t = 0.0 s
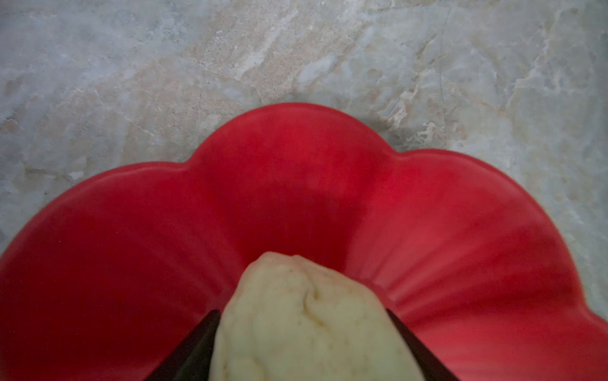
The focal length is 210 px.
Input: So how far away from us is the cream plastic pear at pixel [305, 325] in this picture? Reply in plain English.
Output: From the look of it, the cream plastic pear at pixel [305, 325] is 6.9 centimeters from the camera.
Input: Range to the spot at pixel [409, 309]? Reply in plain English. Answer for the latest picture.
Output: The image puts the spot at pixel [409, 309] at a depth of 11.8 centimeters.
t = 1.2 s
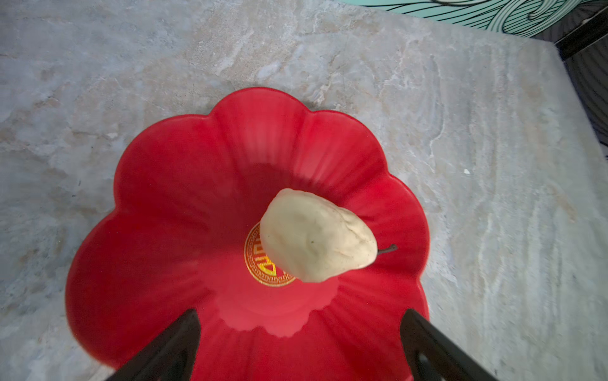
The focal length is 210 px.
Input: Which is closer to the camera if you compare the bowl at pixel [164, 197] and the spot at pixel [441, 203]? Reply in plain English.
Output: Between the bowl at pixel [164, 197] and the spot at pixel [441, 203], the one more in the foreground is the bowl at pixel [164, 197].
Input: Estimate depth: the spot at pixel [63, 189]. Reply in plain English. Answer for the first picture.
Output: The range from the camera to the spot at pixel [63, 189] is 13.0 centimeters.
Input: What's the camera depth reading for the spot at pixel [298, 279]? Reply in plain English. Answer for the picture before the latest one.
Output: The distance from the camera to the spot at pixel [298, 279] is 7.7 centimeters.
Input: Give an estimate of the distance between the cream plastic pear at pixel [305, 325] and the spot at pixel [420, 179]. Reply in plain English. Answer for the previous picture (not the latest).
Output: As the crow flies, the cream plastic pear at pixel [305, 325] to the spot at pixel [420, 179] is 7.4 centimeters.
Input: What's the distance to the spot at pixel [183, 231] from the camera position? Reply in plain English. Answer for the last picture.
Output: Along the camera's viewing axis, the spot at pixel [183, 231] is 17.8 centimeters out.
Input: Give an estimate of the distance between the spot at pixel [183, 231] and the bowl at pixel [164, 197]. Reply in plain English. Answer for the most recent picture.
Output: The Euclidean distance from the spot at pixel [183, 231] to the bowl at pixel [164, 197] measures 3.0 centimeters.
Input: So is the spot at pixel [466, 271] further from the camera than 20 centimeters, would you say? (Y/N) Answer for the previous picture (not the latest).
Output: N
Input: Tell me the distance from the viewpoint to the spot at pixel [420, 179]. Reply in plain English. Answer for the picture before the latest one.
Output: The camera's distance to the spot at pixel [420, 179] comes out to 9.5 centimeters.
